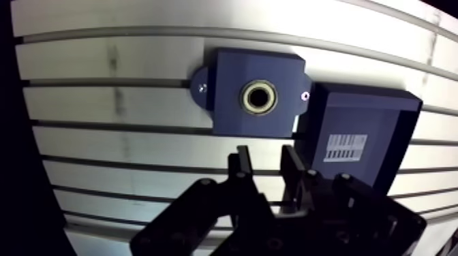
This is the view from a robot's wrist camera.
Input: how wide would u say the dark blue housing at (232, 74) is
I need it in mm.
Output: Approx. 77 mm.
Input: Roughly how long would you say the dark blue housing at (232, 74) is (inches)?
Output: Approx. 4.4 in.
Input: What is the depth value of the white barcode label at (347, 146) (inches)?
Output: Approx. 10.7 in.
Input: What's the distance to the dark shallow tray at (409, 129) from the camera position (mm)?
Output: Approx. 241 mm.
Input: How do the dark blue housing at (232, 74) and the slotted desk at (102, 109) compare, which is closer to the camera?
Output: The dark blue housing.
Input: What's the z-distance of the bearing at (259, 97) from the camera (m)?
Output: Approx. 0.223 m.
